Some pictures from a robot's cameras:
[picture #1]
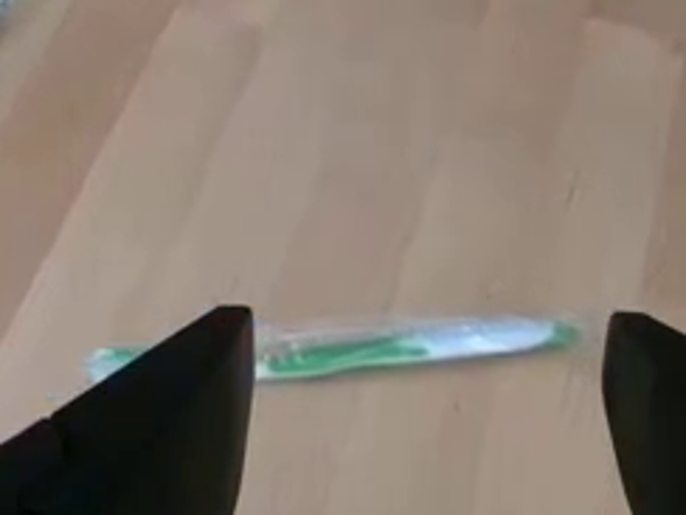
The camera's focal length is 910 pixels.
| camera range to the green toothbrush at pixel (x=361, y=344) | 35.5 centimetres |
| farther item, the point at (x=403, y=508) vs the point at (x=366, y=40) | the point at (x=366, y=40) |
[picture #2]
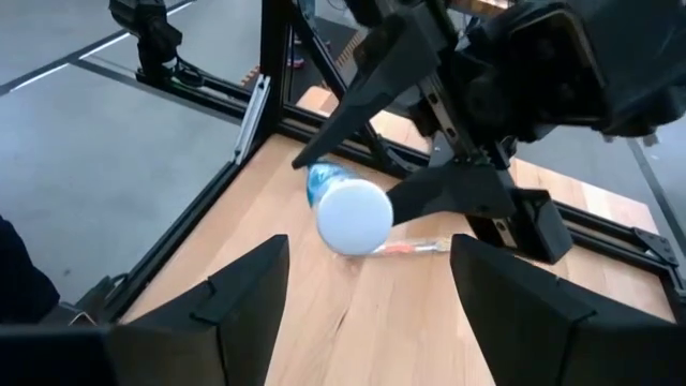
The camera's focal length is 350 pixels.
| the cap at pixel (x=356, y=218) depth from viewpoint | 9.9 centimetres |
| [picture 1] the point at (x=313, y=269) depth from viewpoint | 37.3 centimetres |
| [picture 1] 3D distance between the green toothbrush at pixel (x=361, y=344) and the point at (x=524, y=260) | 7.8 centimetres |
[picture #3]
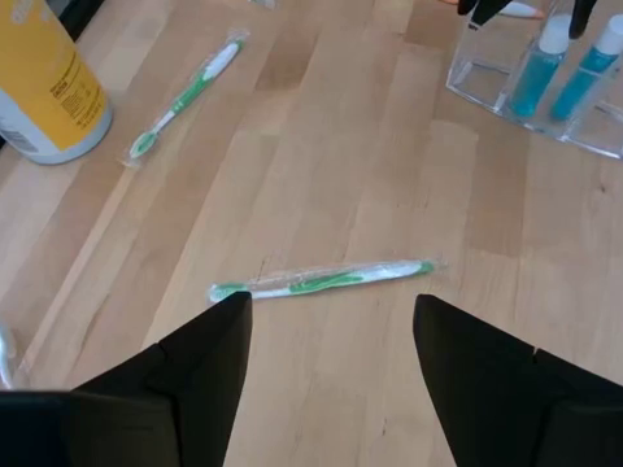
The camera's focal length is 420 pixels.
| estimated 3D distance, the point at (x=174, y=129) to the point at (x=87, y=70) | 9.6 centimetres |
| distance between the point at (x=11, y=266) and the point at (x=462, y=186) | 42.0 centimetres |
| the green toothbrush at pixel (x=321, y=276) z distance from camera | 35.3 centimetres |
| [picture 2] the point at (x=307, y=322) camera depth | 42.1 centimetres |
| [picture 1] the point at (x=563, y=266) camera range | 37.5 centimetres |
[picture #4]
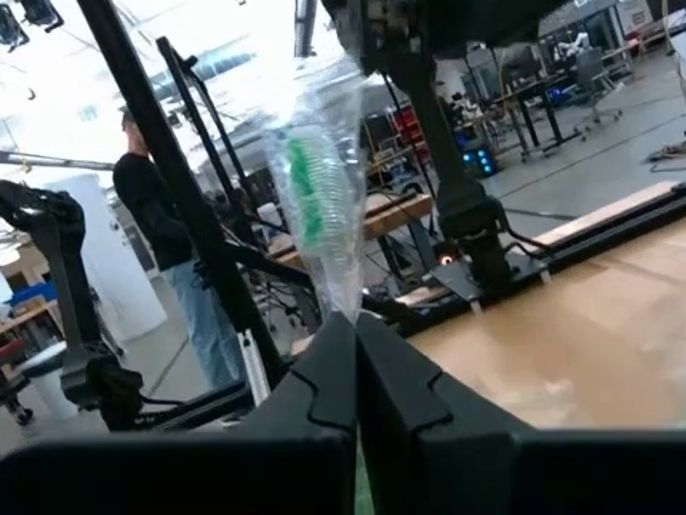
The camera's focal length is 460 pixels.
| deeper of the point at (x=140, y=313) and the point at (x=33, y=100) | the point at (x=140, y=313) |
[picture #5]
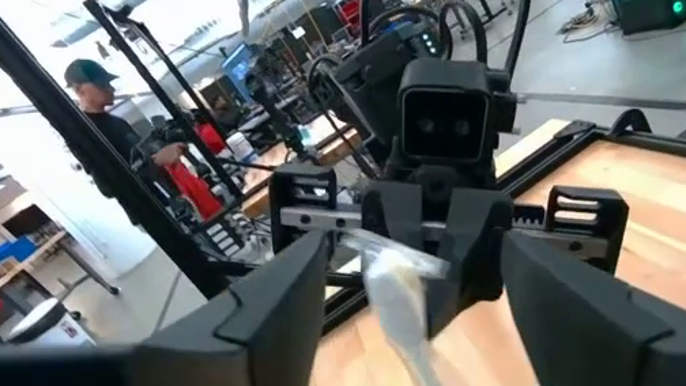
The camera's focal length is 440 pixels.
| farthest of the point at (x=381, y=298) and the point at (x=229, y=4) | the point at (x=229, y=4) |
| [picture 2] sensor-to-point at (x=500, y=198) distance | 16.3 centimetres |
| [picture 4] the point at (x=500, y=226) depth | 69.1 centimetres |
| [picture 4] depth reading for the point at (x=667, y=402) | 37.5 centimetres |
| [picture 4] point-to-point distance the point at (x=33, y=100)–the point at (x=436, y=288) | 477.9 centimetres |
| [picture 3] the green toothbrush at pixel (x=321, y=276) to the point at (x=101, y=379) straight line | 29.6 centimetres |
